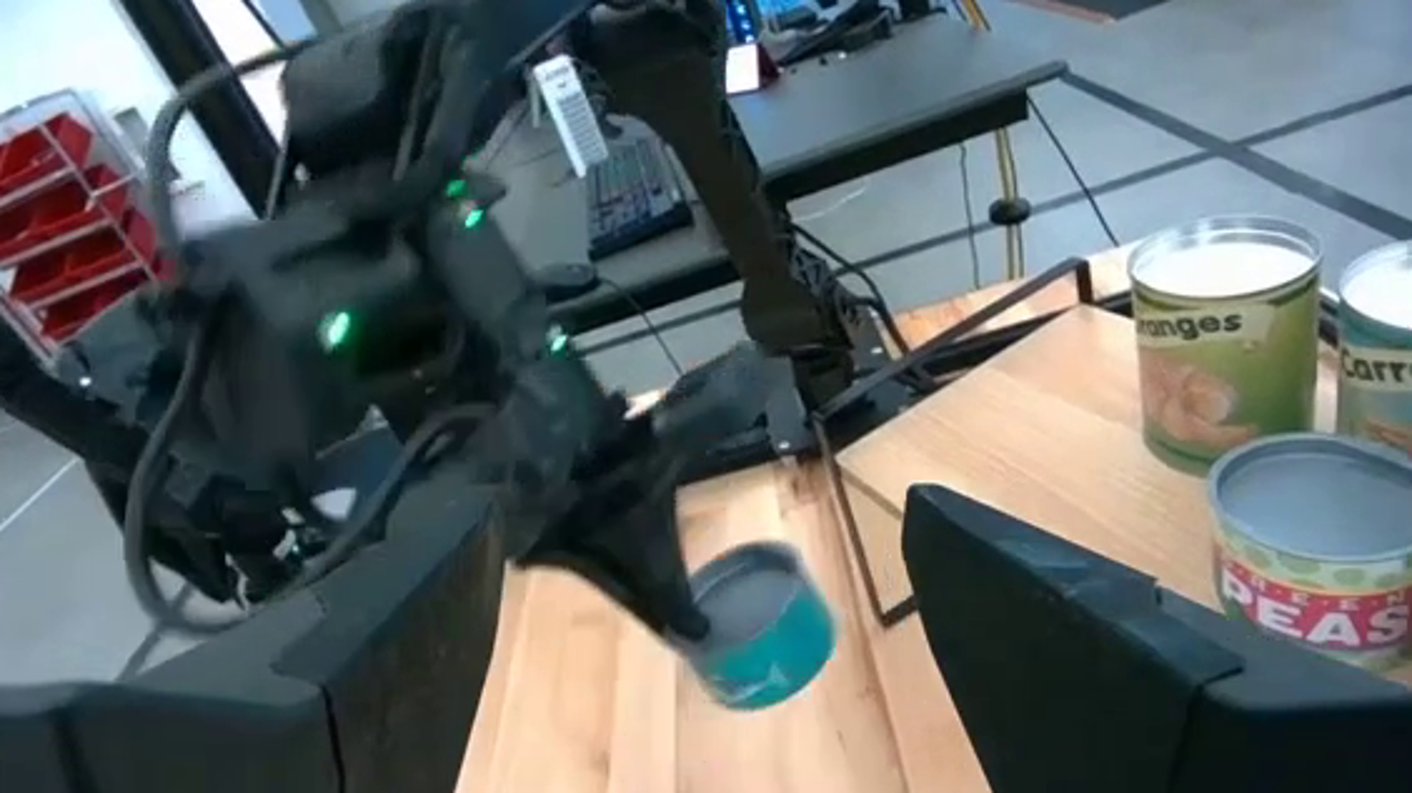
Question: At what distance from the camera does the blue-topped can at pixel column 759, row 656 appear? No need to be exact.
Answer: 0.32 metres

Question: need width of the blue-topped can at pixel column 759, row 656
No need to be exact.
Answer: 0.06 metres

